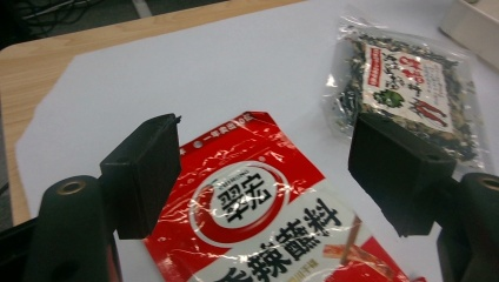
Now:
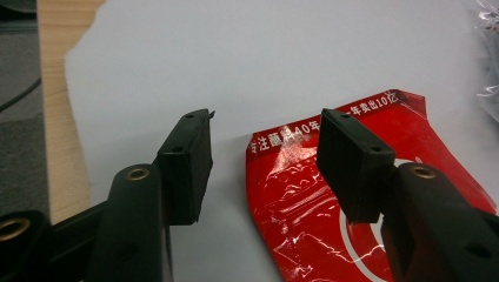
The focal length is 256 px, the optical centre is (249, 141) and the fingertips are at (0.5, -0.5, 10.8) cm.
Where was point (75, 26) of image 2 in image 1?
[27, 120]
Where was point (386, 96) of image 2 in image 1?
[243, 117]
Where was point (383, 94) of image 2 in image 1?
[240, 116]
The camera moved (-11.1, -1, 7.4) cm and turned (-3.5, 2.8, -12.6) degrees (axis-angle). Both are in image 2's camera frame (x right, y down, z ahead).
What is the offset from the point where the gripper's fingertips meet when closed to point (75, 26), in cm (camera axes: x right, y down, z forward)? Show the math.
Same point in image 1: (27, 120)
Lens distortion: small
Without the rotation = (27, 120) rotated by (3.5, -2.8, 12.6) degrees = (13, 51)
Shift in x = 13 - 75 = -62 px
Pixels from centre = 13 - 249 = -236 px
Depth = (focal length * move right - pixels from centre * move ahead) / shift = (256 * (-11.1) - (-236) * 7.4) / (-62) = (-2841.6 - (-1746.4)) / (-62) = -1095.2 / (-62) = 17.7 cm
Right of the camera ~ -12.2 cm
Down from the camera ~ -8.0 cm
Offset = (right, down, depth) - fingertips = (-12.2, -8.0, 17.7) - (0.5, -0.5, 10.8) = (-12.7, -7.5, 6.9) cm
Between the fingers? no
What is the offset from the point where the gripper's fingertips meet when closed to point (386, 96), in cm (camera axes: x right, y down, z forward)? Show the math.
Same point in image 1: (243, 117)
Lens distortion: small
Without the rotation = (243, 117) rotated by (3.5, -2.8, 12.6) degrees = (238, 99)
Shift in x = 238 - 386 = -148 px
Pixels from centre = 238 - 249 = -11 px
Depth = (focal length * move right - pixels from centre * move ahead) / shift = (256 * (-11.1) - (-11) * 7.4) / (-148) = (-2841.6 - (-81.4)) / (-148) = -2760.2 / (-148) = 18.6 cm
Right of the camera = (x - centre x) * depth / focal length = (386 - 249) * 18.6 / 256 = 10.0 cm
Down from the camera = (y - centre y) * depth / focal length = (96 - 141) * 18.6 / 256 = -3.3 cm
Offset = (right, down, depth) - fingertips = (10.0, -3.3, 18.6) - (0.5, -0.5, 10.8) = (9.5, -2.8, 7.8) cm
Between the fingers? no
